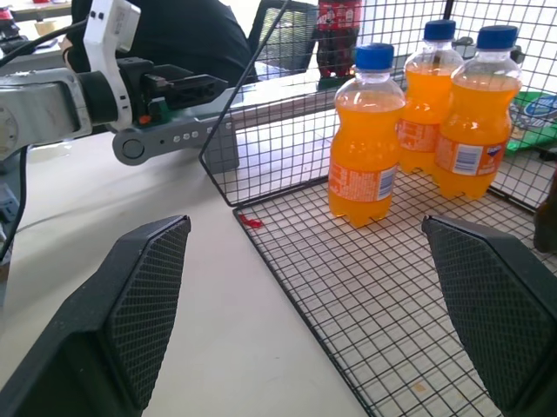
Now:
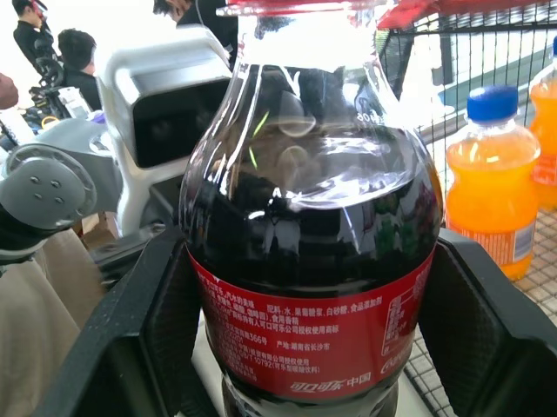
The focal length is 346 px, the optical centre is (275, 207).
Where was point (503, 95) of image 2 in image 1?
[383, 49]
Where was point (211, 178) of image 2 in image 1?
moved
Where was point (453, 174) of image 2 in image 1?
[339, 117]
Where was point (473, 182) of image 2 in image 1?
[353, 124]
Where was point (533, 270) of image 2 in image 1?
[390, 214]
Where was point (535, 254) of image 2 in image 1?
[394, 203]
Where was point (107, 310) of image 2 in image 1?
on the gripper
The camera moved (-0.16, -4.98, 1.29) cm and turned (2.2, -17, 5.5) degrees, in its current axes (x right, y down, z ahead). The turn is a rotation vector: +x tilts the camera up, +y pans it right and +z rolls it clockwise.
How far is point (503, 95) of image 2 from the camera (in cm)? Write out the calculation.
Same point in image 1: (383, 49)
Lens distortion: small
Corrected for the turn = (383, 49) rotated by (-2.2, 17, -5.5) degrees = (489, 27)
Shift in y = 27 - 95 = -68 px
Pixels from centre = 27 - 207 = -180 px
Depth = (focal length · move down - pixels from centre · move ahead) / shift = (346 · (-4.98) - (-180) · 1.29) / (-68) = (-1723.08 - (-232.2)) / (-68) = -1490.88 / (-68) = 21.9 cm
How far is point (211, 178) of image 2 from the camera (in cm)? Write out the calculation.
Same point in image 1: it moved, so can't triangulate
Estimated depth ≈ 6.8 cm
